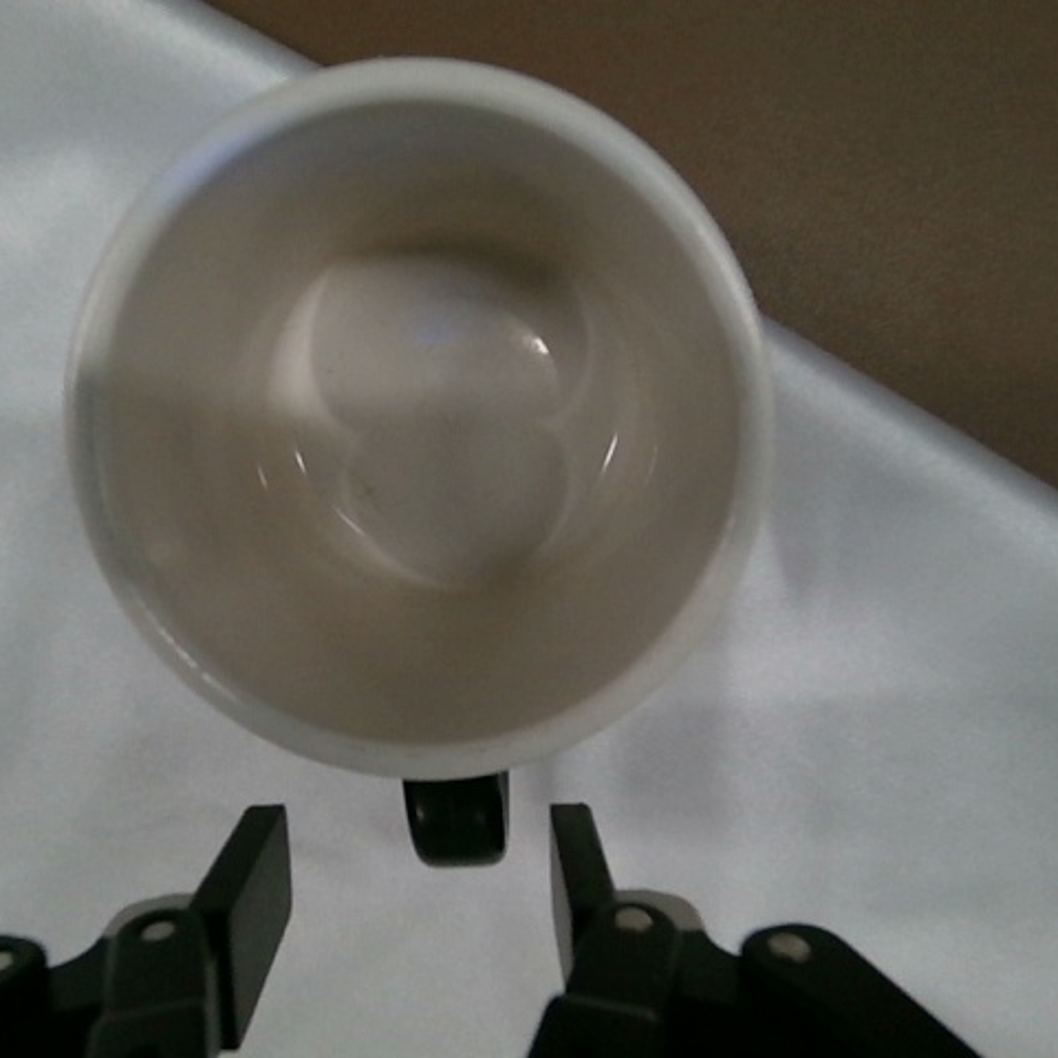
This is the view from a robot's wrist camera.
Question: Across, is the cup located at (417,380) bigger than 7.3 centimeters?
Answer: yes

